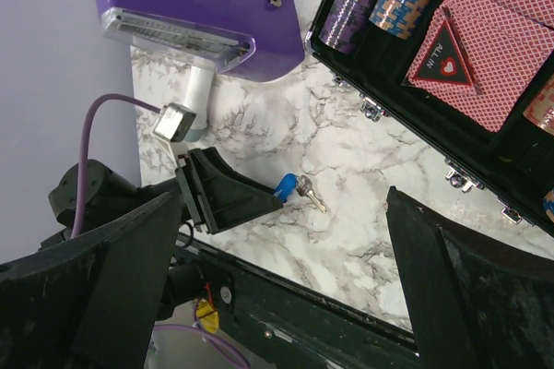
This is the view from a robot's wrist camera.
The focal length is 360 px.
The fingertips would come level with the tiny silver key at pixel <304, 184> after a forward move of 17.0 cm.
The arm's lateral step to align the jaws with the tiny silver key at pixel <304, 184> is 1.6 cm to the right.
